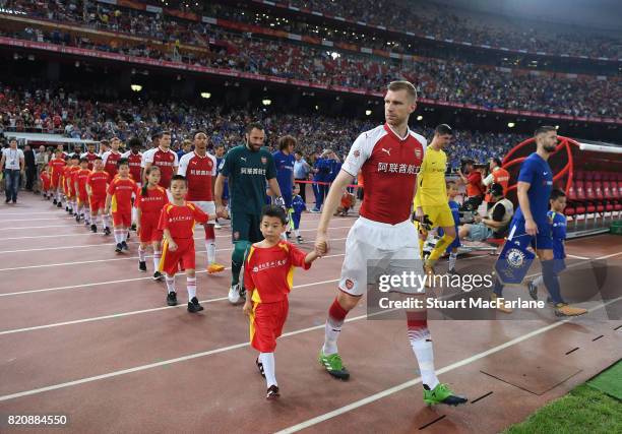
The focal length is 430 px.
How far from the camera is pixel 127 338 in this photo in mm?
4441

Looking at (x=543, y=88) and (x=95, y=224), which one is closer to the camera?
(x=95, y=224)

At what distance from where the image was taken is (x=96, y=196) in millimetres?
9938

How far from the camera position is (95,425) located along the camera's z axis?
2984 mm

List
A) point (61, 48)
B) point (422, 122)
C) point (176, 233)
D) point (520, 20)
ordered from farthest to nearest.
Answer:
1. point (520, 20)
2. point (422, 122)
3. point (61, 48)
4. point (176, 233)

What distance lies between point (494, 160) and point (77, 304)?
9.20 m

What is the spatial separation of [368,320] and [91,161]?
1176cm

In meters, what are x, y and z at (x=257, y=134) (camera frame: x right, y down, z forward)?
(-0.66, -1.01, 5.30)

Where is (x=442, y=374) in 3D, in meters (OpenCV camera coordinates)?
(1.18, 1.41, 3.86)

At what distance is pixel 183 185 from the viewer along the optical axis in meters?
5.45

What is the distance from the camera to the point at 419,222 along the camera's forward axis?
607 cm

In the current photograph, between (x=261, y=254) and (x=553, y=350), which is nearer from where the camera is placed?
(x=261, y=254)

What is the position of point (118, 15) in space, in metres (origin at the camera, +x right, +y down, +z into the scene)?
(-14.23, -14.86, 31.89)

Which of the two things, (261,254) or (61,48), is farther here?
(61,48)

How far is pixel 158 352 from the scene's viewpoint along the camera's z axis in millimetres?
4145

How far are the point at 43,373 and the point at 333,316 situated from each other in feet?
8.34

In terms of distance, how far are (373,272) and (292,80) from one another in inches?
1318

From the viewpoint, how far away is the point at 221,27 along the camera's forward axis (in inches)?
1496

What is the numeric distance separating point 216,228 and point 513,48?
49901 millimetres

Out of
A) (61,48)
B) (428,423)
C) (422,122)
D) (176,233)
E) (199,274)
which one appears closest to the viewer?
(428,423)

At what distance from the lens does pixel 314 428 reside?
3.02 m

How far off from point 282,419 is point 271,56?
37646 millimetres

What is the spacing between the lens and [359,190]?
20.2 meters
